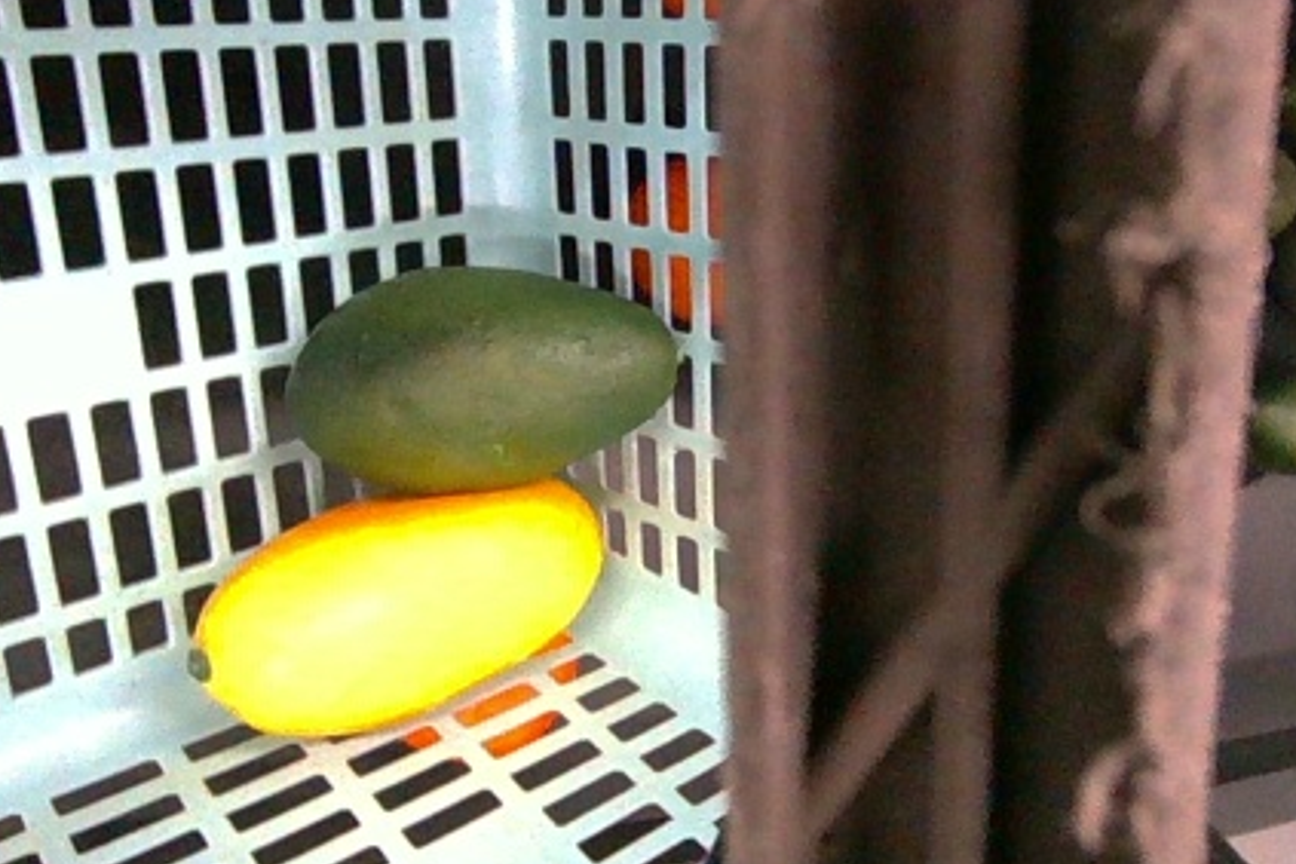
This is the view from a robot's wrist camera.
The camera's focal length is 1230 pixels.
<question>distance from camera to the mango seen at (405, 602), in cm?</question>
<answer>28.6</answer>
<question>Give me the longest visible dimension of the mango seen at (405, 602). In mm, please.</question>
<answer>100</answer>
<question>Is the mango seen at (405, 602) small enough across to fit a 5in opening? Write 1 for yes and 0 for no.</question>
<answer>1</answer>
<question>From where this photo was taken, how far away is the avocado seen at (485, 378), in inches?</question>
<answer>11.1</answer>
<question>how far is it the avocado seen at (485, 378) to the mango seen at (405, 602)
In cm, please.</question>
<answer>5.7</answer>
